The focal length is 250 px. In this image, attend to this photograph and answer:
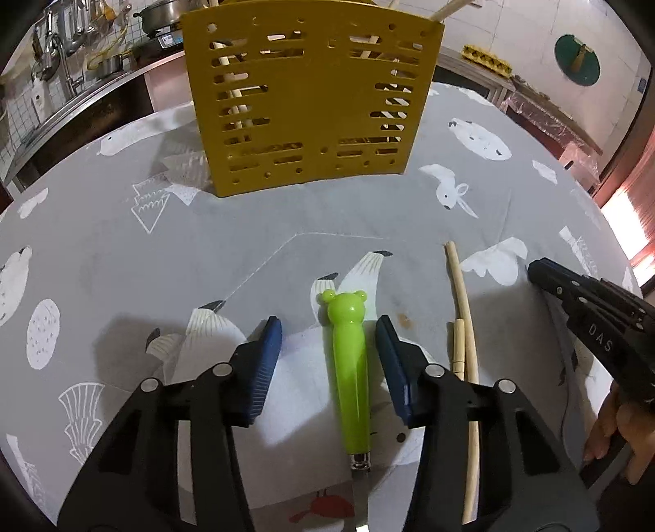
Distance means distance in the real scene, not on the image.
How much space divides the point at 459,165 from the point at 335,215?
150 millimetres

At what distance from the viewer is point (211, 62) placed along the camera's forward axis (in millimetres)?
89

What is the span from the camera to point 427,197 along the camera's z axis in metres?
0.182

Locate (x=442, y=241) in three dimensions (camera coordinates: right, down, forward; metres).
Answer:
(0.079, -0.014, 0.160)

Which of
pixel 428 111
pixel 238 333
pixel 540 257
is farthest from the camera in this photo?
pixel 428 111

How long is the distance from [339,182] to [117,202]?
18.7 cm

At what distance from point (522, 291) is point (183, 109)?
37.9 centimetres

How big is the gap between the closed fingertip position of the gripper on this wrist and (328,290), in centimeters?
1.9

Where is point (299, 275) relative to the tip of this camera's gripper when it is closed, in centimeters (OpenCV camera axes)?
(-1.5, -2.7, 0.7)

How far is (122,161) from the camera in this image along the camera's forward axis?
0.591 ft

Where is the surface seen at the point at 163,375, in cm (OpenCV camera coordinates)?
(-8.5, 5.9, 10.1)

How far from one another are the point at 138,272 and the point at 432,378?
168mm

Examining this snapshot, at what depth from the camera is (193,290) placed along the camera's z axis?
12.7 cm

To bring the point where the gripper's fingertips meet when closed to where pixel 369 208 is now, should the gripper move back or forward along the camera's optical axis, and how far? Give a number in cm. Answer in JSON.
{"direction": "forward", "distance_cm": 3.8}

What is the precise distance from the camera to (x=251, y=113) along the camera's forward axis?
122 millimetres

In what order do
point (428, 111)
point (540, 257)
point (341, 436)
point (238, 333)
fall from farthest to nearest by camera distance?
point (428, 111) → point (540, 257) → point (238, 333) → point (341, 436)

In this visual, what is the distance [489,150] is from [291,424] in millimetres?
336

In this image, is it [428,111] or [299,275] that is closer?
[299,275]

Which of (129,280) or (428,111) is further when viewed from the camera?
(428,111)

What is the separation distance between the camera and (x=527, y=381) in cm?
11.0

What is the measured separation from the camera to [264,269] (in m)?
0.138

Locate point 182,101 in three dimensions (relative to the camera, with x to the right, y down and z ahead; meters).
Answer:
(-0.592, -0.652, 0.754)

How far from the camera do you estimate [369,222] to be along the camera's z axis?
162 millimetres

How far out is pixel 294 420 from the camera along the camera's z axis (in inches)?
3.85

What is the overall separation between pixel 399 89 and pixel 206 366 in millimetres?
197

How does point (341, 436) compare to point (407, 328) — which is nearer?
point (341, 436)

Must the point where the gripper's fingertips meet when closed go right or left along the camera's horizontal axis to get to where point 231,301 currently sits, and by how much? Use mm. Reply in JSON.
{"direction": "left", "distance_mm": 51}
